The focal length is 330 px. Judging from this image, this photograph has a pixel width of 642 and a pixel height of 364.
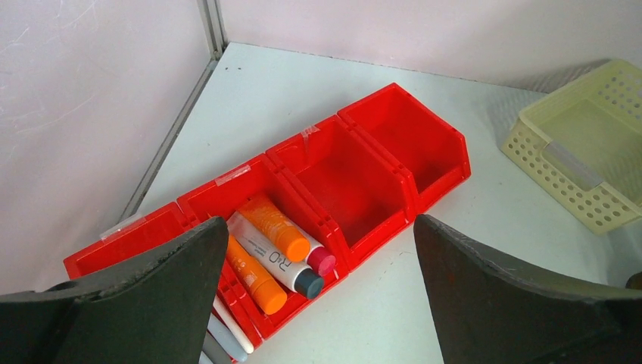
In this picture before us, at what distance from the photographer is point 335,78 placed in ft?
2.08

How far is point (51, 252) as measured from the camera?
0.38m

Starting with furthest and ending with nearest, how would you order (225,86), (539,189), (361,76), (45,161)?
(361,76) → (225,86) → (539,189) → (45,161)

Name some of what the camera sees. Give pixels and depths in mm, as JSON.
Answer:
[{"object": "white tube", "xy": [266, 252], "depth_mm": 368}]

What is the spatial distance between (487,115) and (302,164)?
368mm

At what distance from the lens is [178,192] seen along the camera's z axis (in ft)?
1.54

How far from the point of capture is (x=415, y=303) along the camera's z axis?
40.4cm

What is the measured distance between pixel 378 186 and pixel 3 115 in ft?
1.34

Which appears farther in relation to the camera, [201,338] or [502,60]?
[502,60]

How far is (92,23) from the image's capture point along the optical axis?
0.38 metres

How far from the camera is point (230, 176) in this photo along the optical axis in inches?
15.56

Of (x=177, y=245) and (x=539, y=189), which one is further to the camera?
(x=539, y=189)

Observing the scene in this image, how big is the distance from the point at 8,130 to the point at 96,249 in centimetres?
13.7

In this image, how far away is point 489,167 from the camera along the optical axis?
1.749 ft

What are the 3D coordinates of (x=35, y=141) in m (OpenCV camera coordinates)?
(-0.299, -0.043, 0.335)

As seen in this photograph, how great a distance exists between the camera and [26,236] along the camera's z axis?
0.34m

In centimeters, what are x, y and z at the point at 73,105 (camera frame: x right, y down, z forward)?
(-28.9, -8.9, 37.2)

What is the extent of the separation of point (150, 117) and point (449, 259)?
1.776 ft
